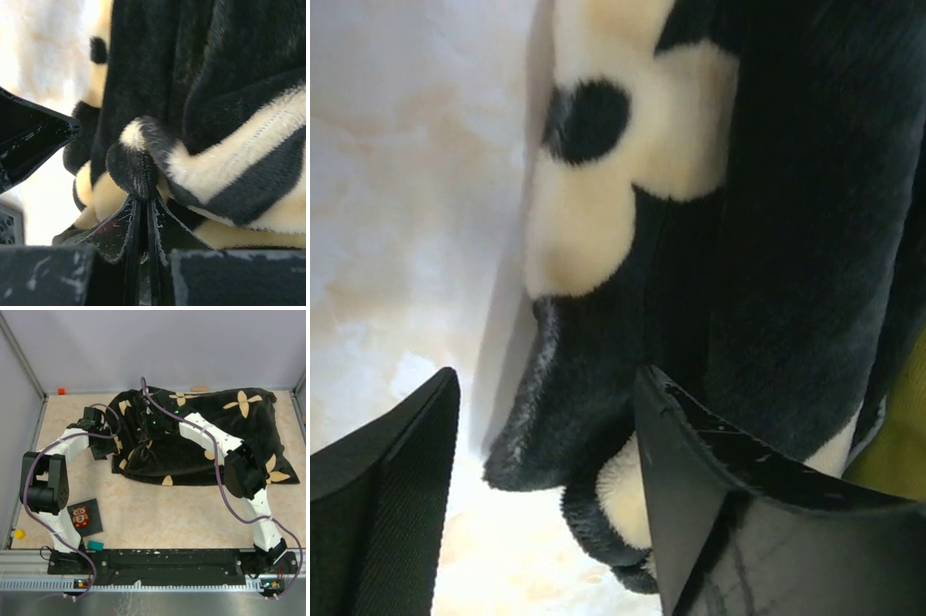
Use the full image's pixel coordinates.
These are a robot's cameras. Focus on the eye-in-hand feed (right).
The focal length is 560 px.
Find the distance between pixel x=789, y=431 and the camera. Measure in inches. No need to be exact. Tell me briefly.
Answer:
In this image, the depth of pixel x=789, y=431 is roughly 7in.
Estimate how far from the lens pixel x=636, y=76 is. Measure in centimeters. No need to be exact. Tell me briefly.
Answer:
Pixel x=636, y=76 has a depth from the camera of 14cm.
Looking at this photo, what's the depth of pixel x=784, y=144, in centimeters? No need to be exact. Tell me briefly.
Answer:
From where the picture was taken, pixel x=784, y=144 is about 15cm away.
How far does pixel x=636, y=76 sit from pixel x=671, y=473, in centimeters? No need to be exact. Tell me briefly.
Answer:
Pixel x=671, y=473 and pixel x=636, y=76 sit about 10cm from each other.
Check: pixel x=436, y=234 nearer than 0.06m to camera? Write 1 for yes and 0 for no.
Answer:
0
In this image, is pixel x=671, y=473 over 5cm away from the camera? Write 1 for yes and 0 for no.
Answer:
1
